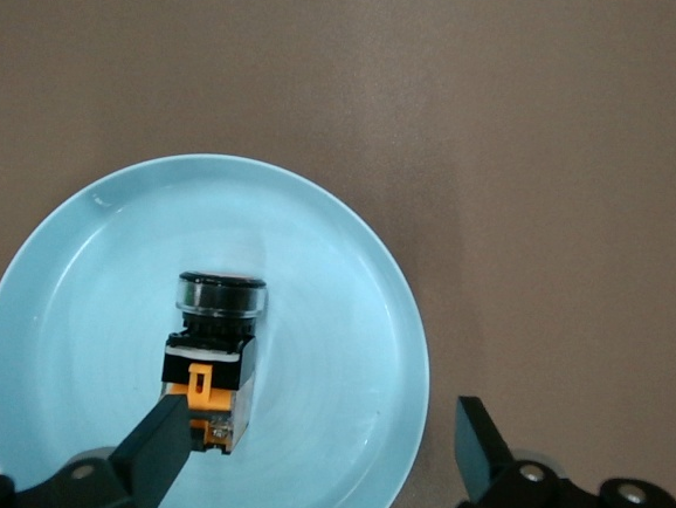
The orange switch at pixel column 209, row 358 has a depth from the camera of 0.168 metres.
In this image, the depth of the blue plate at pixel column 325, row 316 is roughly 0.204 metres.
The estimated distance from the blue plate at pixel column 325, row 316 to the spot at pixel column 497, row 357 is 0.081 metres.
